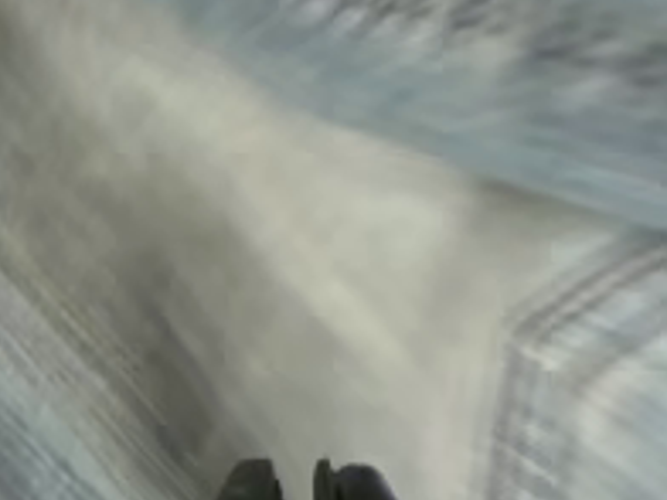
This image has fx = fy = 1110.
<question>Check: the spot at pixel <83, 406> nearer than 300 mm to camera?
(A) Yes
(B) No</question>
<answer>A</answer>
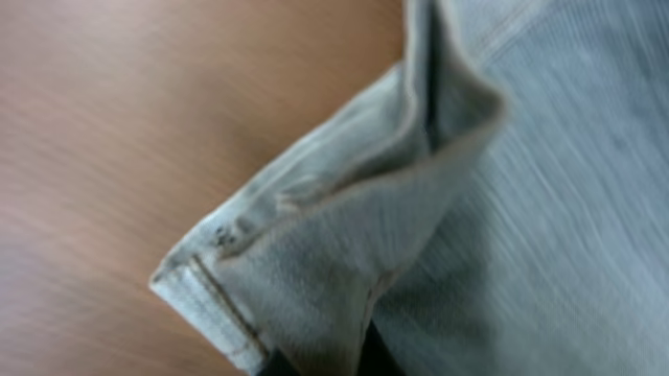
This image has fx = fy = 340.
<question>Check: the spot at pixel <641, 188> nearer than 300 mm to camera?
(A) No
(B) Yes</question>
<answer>B</answer>
